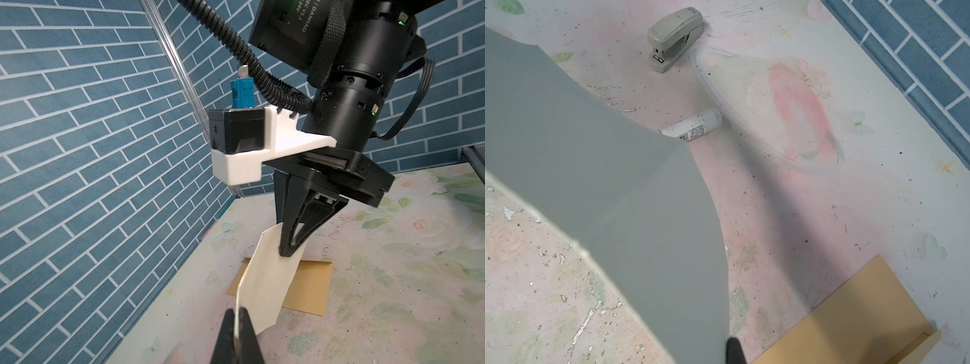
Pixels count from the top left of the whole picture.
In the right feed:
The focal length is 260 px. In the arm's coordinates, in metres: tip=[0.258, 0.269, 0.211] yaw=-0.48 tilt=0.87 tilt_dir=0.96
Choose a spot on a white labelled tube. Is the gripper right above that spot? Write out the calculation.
White labelled tube: at (697, 124)
Going straight down, the gripper lands at: (689, 331)
Offset right in the image: about -0.001 m
Offset up in the image: about 0.224 m
Image right, in the arm's axes = (cos(yaw), sin(yaw)) = (cos(-0.48), sin(-0.48)) = (0.887, -0.462)
Image up, in the arm's axes = (-sin(yaw), cos(yaw)) = (0.462, 0.887)
Move = offset right * image right + offset up * image up = -0.001 * (0.887, -0.462) + 0.224 * (0.462, 0.887) = (0.103, 0.199) m
Target = tip + move = (0.258, 0.269) + (0.103, 0.199) = (0.361, 0.468) m
Distance to move = sqrt(0.103^2 + 0.199^2) = 0.224 m
Lined up (within 0.02 m)? 0.224 >= 0.02, so no
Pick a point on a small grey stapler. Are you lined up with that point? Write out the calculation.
Small grey stapler: at (675, 37)
Going straight down, the gripper lands at: (689, 331)
Offset right in the image: about -0.035 m
Offset up in the image: about 0.346 m
Image right, in the arm's axes = (cos(yaw), sin(yaw)) = (cos(-0.48), sin(-0.48)) = (0.887, -0.462)
Image up, in the arm's axes = (-sin(yaw), cos(yaw)) = (0.462, 0.887)
Move = offset right * image right + offset up * image up = -0.035 * (0.887, -0.462) + 0.346 * (0.462, 0.887) = (0.129, 0.323) m
Target = tip + move = (0.258, 0.269) + (0.129, 0.323) = (0.387, 0.592) m
Distance to move = sqrt(0.129^2 + 0.323^2) = 0.348 m
Lined up (within 0.02 m)? 0.348 >= 0.02, so no
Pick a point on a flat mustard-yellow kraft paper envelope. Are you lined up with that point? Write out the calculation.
Flat mustard-yellow kraft paper envelope: at (847, 341)
Going straight down, the gripper lands at: (689, 331)
Offset right in the image: about 0.178 m
Offset up in the image: about -0.012 m
Image right, in the arm's axes = (cos(yaw), sin(yaw)) = (cos(-0.48), sin(-0.48)) = (0.887, -0.462)
Image up, in the arm's axes = (-sin(yaw), cos(yaw)) = (0.462, 0.887)
Move = offset right * image right + offset up * image up = 0.178 * (0.887, -0.462) + (-0.012) * (0.462, 0.887) = (0.152, -0.093) m
Target = tip + move = (0.258, 0.269) + (0.152, -0.093) = (0.410, 0.176) m
Distance to move = sqrt(0.152^2 + (-0.093)^2) = 0.178 m
Lined up (within 0.02 m)? 0.178 >= 0.02, so no
